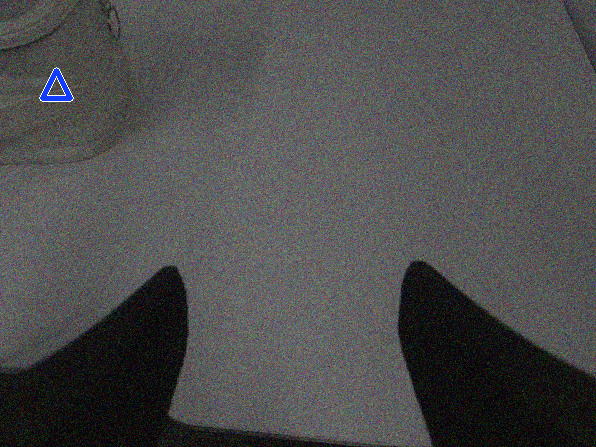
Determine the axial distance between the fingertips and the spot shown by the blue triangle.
Approximately 30.0 cm.
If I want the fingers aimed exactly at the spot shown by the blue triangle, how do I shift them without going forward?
You'd go 19.5 cm to the left and 0.7 cm up.
